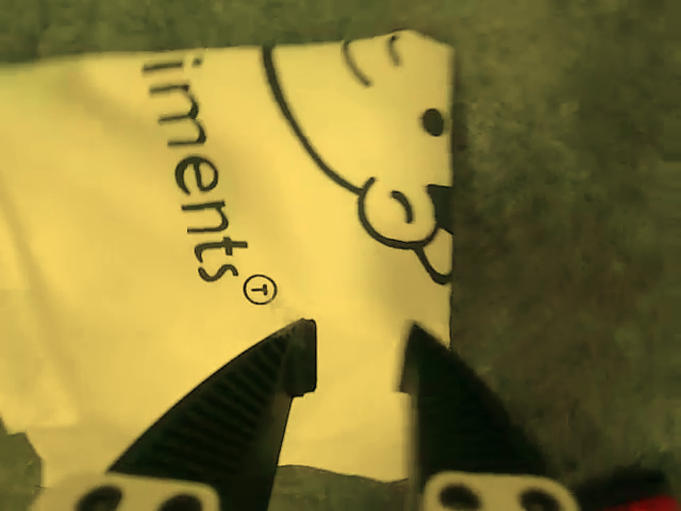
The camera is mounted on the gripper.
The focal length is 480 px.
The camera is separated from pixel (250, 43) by 6.2 inches.
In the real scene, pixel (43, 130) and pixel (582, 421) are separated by 9.4 inches, point to point.
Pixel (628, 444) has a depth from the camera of 8.5 inches.
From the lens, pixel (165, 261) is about 6.9 inches away.
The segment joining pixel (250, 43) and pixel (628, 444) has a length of 9.0 inches.
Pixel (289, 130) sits 6.2 inches from the camera.
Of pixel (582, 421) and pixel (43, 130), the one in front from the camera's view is pixel (43, 130).
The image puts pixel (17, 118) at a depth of 6.2 inches.
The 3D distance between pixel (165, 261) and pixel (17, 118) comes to 2.6 inches.
